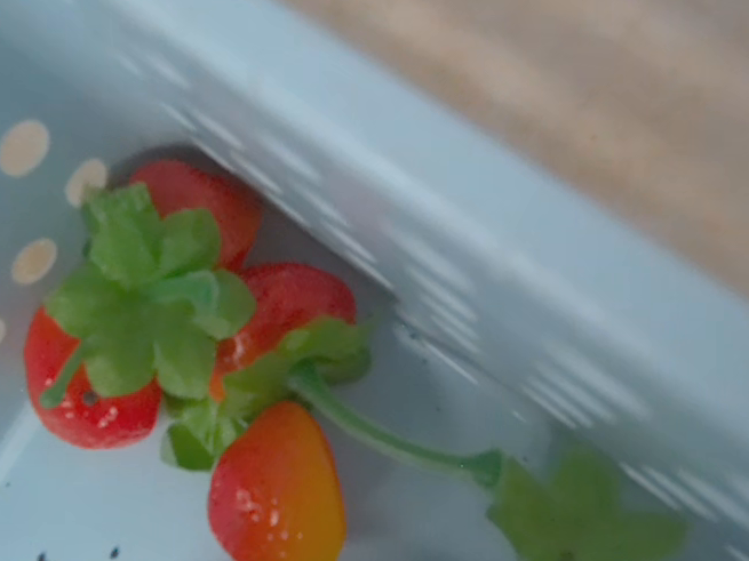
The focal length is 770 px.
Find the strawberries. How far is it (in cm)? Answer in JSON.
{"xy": [276, 496], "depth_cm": 10.8}
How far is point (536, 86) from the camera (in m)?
0.124
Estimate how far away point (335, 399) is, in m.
0.113
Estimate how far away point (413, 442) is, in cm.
12.3
